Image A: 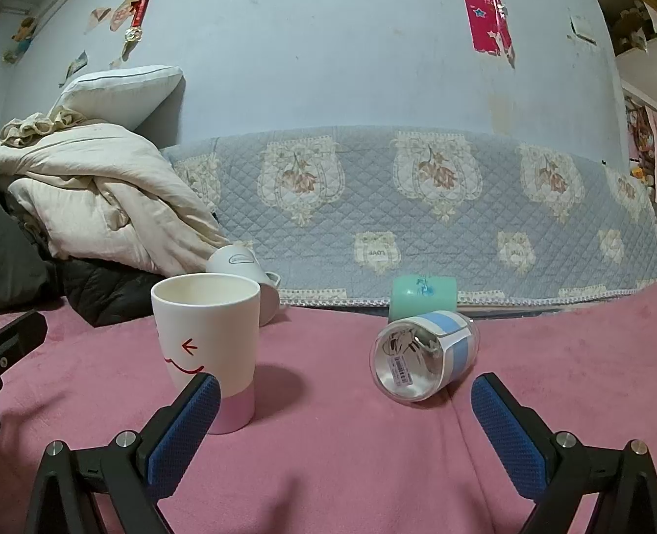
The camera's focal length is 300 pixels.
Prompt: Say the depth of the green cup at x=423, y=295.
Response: 14.9 inches

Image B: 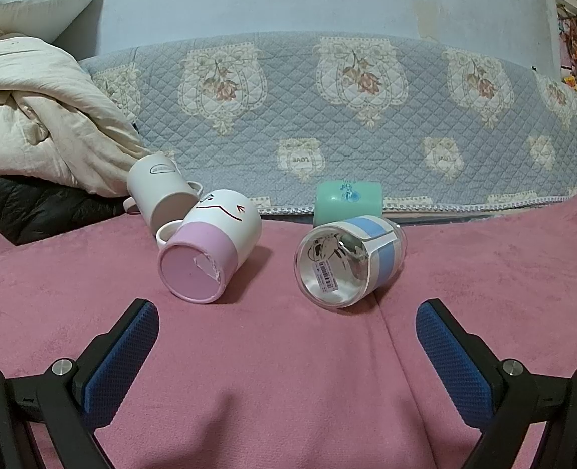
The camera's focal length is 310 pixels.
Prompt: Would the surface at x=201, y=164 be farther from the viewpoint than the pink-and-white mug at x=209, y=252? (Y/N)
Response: Y

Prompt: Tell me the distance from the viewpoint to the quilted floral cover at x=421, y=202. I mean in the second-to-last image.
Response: 22.6 inches

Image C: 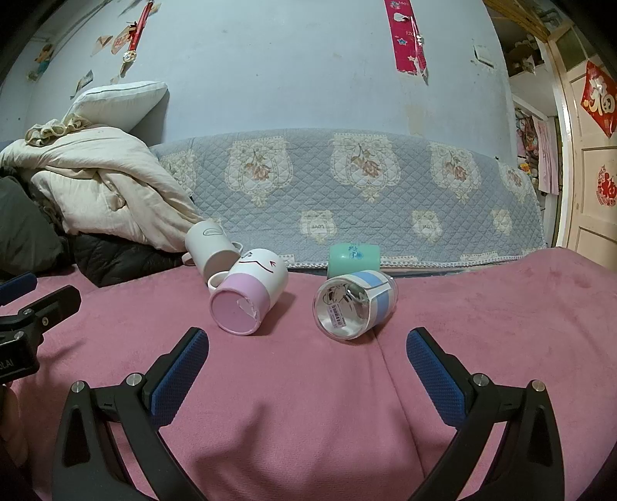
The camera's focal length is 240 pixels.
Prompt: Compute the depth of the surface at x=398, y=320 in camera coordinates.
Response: 12.3 inches

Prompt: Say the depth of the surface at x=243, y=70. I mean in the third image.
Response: 23.4 inches

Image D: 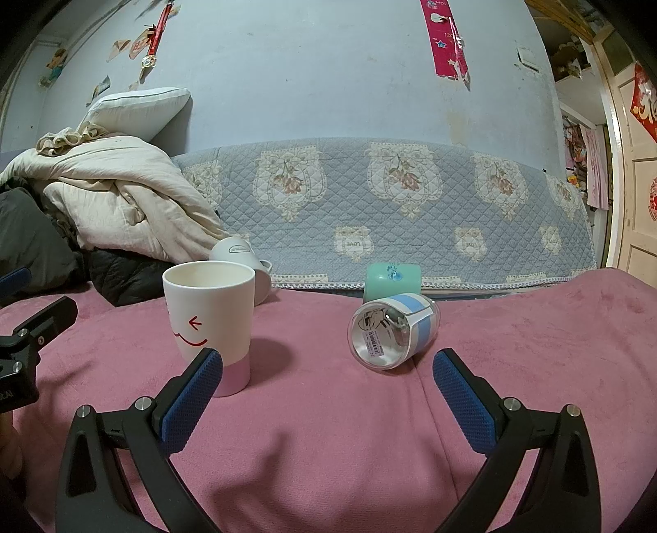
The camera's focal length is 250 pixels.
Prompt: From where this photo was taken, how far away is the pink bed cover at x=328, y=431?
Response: 6.8 inches

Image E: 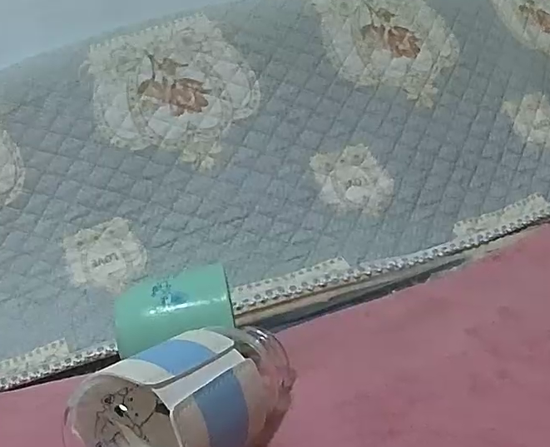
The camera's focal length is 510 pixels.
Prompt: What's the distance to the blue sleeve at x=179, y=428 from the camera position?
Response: 8.4 inches

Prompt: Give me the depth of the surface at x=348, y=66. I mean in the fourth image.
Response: 22.6 inches

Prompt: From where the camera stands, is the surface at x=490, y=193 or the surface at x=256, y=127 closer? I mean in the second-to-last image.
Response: The surface at x=490, y=193

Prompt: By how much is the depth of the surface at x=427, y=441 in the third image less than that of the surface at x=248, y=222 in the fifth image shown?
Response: 16.7 inches

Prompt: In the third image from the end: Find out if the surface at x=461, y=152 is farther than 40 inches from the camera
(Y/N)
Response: N

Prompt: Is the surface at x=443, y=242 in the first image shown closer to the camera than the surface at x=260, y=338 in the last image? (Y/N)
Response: N

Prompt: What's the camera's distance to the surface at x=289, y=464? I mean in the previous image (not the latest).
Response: 5.4 inches

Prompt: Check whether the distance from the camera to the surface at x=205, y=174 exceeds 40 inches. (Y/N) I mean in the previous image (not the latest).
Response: N

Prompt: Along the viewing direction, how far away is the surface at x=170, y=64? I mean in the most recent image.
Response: 23.1 inches

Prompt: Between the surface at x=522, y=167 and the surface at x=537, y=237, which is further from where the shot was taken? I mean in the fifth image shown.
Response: The surface at x=522, y=167

